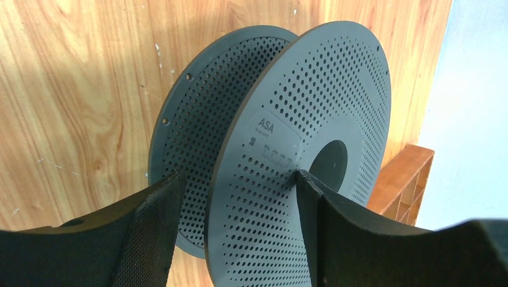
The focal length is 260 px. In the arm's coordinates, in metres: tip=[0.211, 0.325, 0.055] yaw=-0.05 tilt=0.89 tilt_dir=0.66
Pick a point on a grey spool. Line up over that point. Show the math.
Grey spool: pixel (311, 122)
Where the gripper would land: (241, 175)
Error right in the image ≈ 0.032 m
Error up in the image ≈ 0.031 m
Image right, in the arm's axes = (cos(yaw), sin(yaw)) = (cos(-0.05), sin(-0.05)) = (0.999, -0.050)
Image up, in the arm's axes = (-sin(yaw), cos(yaw)) = (0.050, 0.999)
Move = error right · image right + error up · image up = 0.032 · (0.999, -0.050) + 0.031 · (0.050, 0.999) = (0.034, 0.029) m
Goal = tip + move = (0.211, 0.325) + (0.034, 0.029) = (0.245, 0.354) m
Distance to move = √(0.034² + 0.029²) = 0.045 m
Lined up to begin with (within 0.02 m)? 0.045 ≥ 0.02, so no
